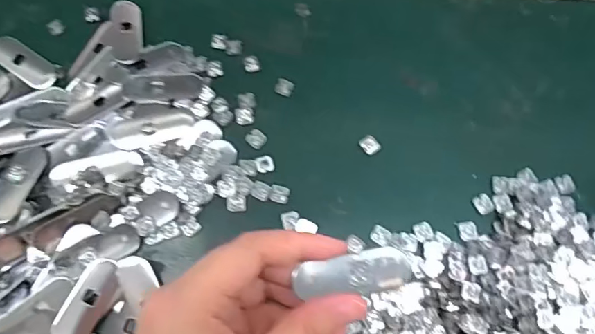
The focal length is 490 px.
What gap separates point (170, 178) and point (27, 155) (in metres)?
0.087

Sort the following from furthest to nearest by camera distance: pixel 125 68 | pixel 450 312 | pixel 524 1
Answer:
pixel 524 1, pixel 125 68, pixel 450 312

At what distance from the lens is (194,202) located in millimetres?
290

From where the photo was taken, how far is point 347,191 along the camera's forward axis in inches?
11.80

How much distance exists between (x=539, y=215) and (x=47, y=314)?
288 mm

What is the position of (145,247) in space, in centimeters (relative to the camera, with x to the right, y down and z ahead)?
(-8.9, 4.7, 28.4)

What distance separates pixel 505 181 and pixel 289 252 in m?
0.166

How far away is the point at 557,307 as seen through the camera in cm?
27.6

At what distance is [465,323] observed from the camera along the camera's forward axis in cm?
27.3

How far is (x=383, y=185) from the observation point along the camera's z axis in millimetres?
302

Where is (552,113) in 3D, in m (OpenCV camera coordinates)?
(0.164, -0.035, 0.317)

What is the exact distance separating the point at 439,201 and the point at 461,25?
12.4 centimetres

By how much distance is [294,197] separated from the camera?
0.970 feet

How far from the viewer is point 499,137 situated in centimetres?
31.0

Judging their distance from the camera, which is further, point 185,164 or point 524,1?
point 524,1

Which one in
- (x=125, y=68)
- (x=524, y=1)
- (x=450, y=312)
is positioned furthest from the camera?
(x=524, y=1)

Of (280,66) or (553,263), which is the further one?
(280,66)

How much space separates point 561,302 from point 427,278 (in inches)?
2.91

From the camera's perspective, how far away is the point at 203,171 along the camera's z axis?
0.972 feet

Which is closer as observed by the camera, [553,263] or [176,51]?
[553,263]

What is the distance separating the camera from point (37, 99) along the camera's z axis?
0.306 meters

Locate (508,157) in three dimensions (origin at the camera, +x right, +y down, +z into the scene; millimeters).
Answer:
(132, -6, 307)
